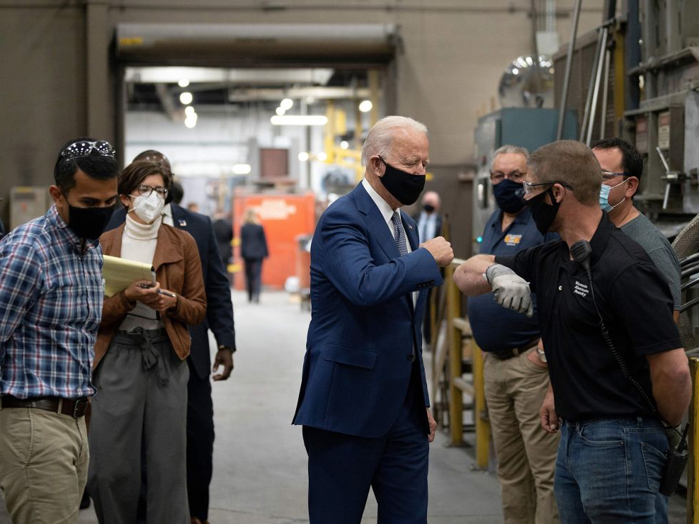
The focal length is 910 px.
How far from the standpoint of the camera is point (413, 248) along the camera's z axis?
3.04 metres

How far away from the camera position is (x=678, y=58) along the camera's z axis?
18.7ft

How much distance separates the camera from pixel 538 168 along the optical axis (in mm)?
2553

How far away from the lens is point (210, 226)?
14.4ft

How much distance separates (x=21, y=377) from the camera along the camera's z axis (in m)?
2.45

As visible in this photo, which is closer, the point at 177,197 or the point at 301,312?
the point at 177,197

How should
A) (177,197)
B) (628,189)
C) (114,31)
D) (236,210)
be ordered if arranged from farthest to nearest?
(236,210)
(114,31)
(177,197)
(628,189)

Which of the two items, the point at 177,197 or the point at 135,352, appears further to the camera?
the point at 177,197

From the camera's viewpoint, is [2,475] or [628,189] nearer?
[2,475]

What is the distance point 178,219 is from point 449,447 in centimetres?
302

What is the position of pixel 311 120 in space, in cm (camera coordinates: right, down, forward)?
(-89, -331, 2130)

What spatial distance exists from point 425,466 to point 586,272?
2.89 feet

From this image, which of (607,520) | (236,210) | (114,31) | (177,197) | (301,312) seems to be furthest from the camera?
(236,210)

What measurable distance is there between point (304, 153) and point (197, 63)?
16481 millimetres

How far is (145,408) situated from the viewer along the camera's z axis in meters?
3.56

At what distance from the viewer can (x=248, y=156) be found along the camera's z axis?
26344 millimetres

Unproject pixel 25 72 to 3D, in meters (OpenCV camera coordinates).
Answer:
(-4.00, -2.34, 11.24)

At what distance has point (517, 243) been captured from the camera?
13.0 ft

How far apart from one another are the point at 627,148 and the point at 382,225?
3.48ft

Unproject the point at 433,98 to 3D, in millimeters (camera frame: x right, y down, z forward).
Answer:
(1086, -2103, 11786)

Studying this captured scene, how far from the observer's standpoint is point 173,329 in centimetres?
362

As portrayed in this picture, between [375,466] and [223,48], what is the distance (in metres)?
9.03

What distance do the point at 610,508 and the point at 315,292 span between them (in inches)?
41.4
